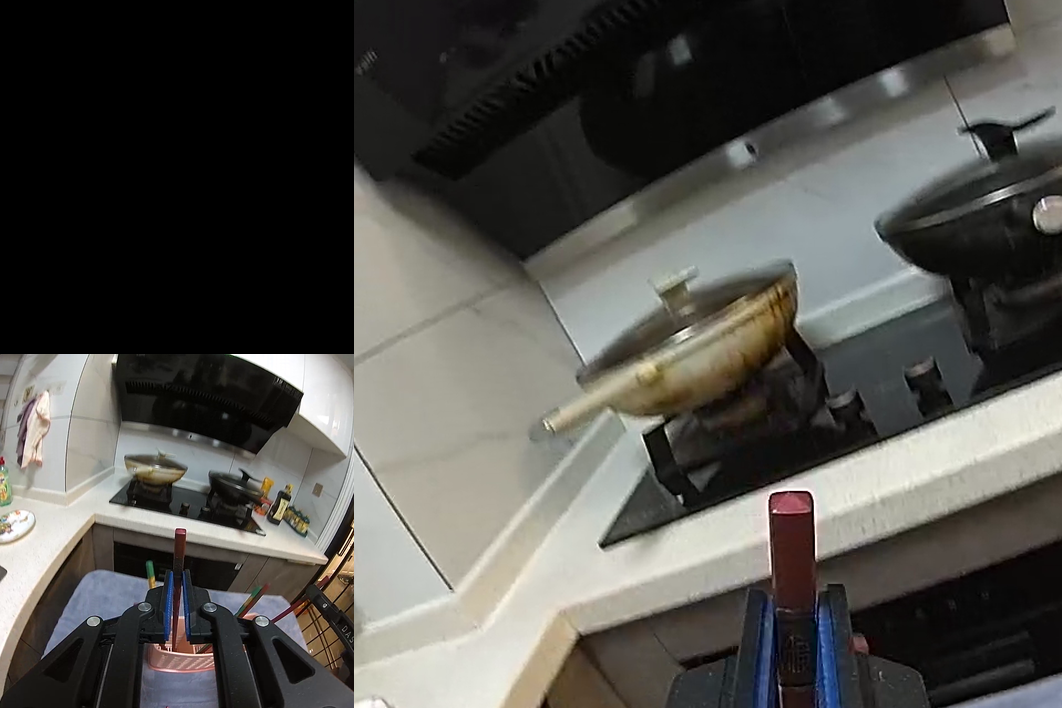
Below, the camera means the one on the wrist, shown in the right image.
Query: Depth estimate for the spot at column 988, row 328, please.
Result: I'd say 77.8 cm.
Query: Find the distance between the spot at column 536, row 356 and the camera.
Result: Somewhere near 115.1 cm.
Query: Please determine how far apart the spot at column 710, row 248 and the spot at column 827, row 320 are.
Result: ~23.2 cm
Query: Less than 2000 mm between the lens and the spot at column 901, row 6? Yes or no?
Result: Yes.
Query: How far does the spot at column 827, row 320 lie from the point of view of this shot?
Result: Roughly 112.6 cm from the viewpoint.
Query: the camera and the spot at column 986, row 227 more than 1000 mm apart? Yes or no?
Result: No.
